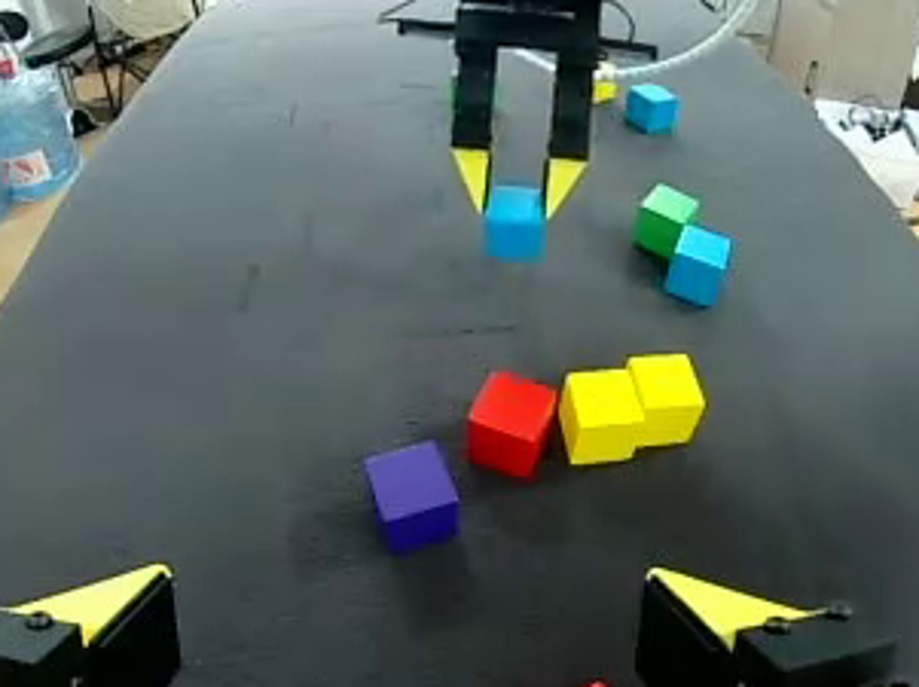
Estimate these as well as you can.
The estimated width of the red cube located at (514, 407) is 1.3 inches.
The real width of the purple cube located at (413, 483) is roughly 1.2 inches.
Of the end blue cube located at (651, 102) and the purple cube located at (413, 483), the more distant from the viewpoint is the end blue cube.
